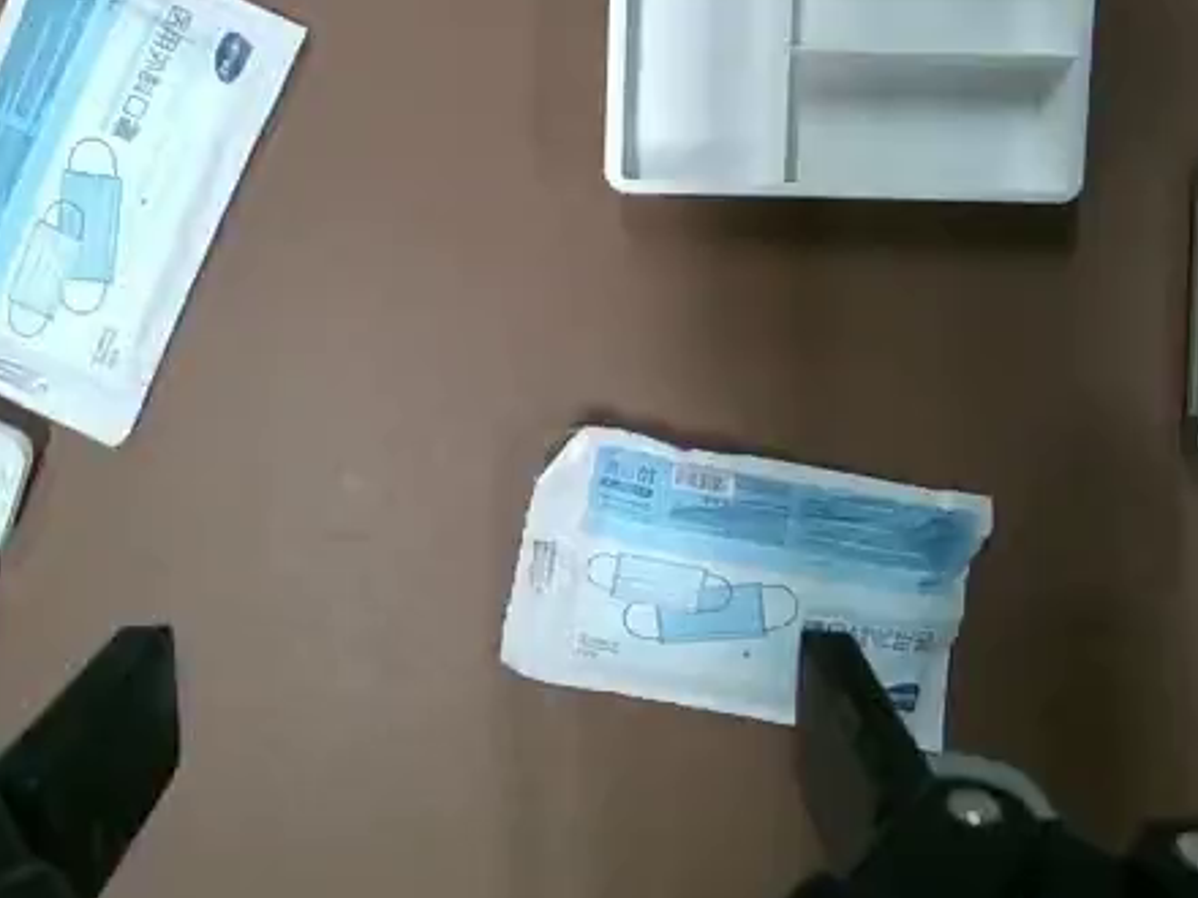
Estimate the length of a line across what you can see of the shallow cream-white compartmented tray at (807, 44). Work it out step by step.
Actual size ≈ 23.5 cm
Opposite edges: (611, 42), (1090, 55)
Size in the image = √((1090 − 611)² + (55 − 42)²) = 479 px
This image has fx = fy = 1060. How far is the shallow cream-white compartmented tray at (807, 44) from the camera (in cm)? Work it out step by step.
Depth = focal length × actual size ÷ size in the image = 1060 × 23.5 ÷ 479 = 52.0 cm
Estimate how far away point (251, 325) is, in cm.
56.6
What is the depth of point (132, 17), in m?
0.54
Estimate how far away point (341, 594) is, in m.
0.58
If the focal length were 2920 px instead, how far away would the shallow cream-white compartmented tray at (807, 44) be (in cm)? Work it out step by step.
Depth = focal length × actual size ÷ size in the image = 2920 × 23.5 ÷ 479 = 143.3 cm
